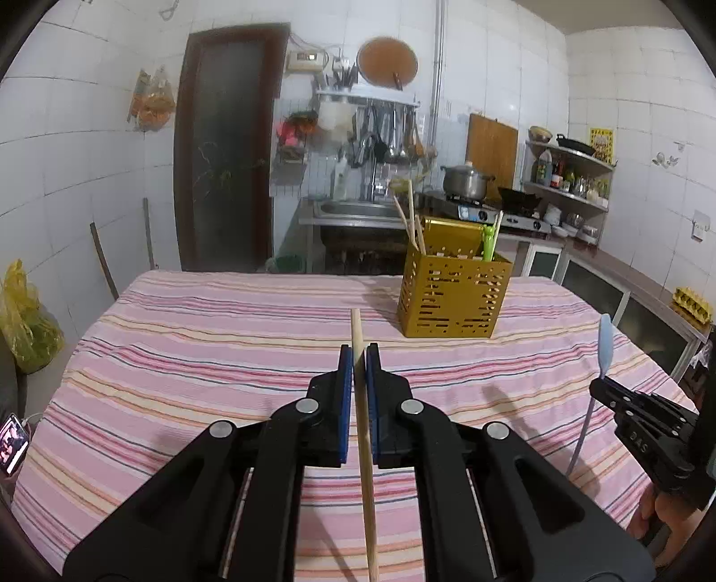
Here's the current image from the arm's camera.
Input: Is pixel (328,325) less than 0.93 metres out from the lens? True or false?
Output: True
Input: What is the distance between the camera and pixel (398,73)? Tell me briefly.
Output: About 1.28 metres from the camera.
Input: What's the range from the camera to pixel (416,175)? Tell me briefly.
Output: 1.57 metres.
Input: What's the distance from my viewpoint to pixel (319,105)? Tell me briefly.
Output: Maybe 1.20 metres.
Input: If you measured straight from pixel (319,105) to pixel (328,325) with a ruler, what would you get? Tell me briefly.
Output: The distance is about 1.27 metres.
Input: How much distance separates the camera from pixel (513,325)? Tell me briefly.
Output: Somewhere near 0.44 metres.
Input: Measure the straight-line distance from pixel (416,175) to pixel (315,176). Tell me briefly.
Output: ~0.61 metres
